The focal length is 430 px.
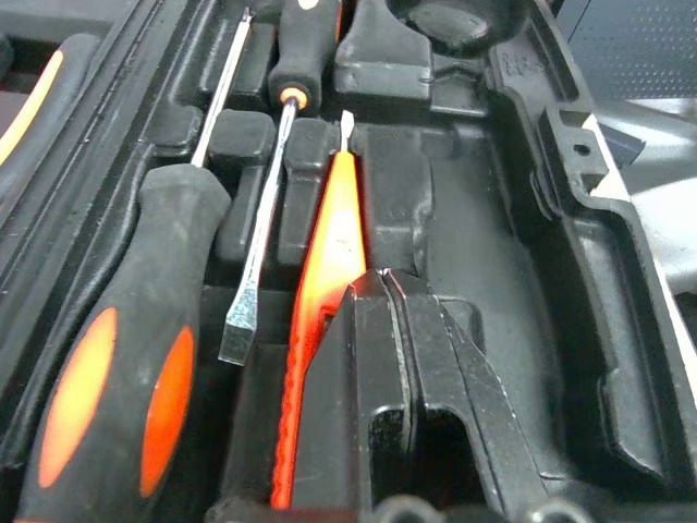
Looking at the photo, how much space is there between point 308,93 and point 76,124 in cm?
7.0

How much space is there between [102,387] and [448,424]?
0.062 metres

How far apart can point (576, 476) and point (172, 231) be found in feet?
0.358

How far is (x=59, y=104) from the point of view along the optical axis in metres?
0.123

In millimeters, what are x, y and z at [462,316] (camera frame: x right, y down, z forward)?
(31, 15, 117)

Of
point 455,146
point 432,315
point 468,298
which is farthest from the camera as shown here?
point 455,146

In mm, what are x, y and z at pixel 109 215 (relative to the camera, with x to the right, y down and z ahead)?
(-60, -12, 108)

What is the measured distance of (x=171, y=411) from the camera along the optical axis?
0.085 meters

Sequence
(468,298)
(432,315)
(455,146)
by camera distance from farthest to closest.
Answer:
(455,146) → (468,298) → (432,315)

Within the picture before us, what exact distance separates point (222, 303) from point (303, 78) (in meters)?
0.081

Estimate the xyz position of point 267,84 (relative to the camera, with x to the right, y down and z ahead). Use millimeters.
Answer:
(-29, -64, 154)

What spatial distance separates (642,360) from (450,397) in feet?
0.194

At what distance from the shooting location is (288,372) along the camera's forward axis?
8.9 centimetres

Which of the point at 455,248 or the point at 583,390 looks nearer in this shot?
the point at 583,390

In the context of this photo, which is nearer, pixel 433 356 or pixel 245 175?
pixel 433 356

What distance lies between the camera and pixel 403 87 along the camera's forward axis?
15.1cm

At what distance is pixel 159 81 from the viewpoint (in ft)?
0.445

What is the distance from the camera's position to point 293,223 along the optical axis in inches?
4.54

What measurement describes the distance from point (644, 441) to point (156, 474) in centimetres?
9.7

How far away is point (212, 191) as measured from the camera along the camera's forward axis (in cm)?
11.3

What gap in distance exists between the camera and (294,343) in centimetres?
9.1

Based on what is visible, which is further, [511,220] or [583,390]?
[511,220]

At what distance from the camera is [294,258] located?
111 millimetres
